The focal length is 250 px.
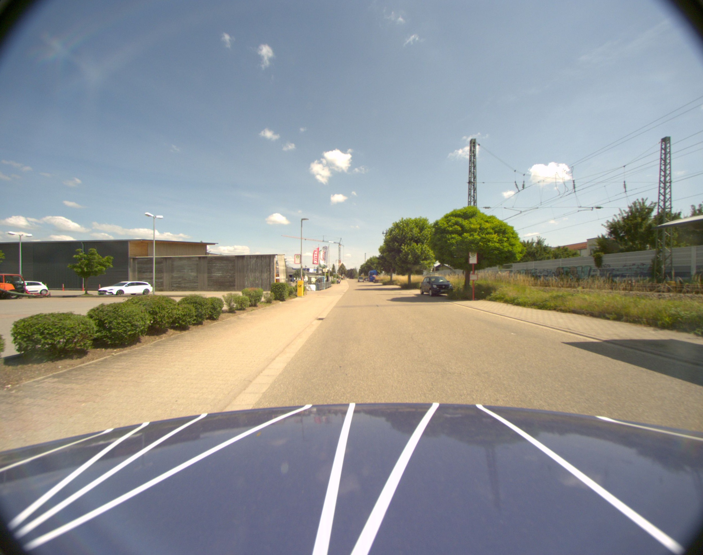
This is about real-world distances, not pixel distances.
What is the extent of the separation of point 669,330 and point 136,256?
50414 millimetres

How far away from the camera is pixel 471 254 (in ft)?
47.4

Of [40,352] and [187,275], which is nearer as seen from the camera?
[40,352]

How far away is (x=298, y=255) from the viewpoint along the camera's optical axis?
66.6 ft

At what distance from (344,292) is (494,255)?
17434 mm

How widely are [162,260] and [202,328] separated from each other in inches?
1408

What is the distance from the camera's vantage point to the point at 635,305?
25.6 feet

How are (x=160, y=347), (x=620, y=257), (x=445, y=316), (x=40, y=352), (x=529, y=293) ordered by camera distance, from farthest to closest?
(x=620, y=257) → (x=529, y=293) → (x=445, y=316) → (x=160, y=347) → (x=40, y=352)

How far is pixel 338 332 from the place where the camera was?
785 cm

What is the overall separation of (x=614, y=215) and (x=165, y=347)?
1648 inches

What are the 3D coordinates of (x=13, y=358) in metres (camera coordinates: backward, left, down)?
(-3.67, 5.05, 1.17)

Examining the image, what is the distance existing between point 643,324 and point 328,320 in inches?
380

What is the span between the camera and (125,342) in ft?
16.0

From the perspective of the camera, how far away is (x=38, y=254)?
1496 inches

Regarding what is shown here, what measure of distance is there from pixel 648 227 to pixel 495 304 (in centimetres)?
2599

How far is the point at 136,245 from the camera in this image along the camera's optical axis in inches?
1438

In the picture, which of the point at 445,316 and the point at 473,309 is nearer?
the point at 445,316

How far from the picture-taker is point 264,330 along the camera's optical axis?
7.84 metres

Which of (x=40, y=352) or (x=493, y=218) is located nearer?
(x=40, y=352)

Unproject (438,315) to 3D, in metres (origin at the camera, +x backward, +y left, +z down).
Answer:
(-10.51, -3.65, 1.49)

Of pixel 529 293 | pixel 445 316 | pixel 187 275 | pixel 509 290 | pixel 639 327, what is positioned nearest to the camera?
pixel 639 327

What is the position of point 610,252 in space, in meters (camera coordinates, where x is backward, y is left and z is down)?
(-26.99, -28.16, -3.05)

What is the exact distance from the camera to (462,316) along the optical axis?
10145 millimetres
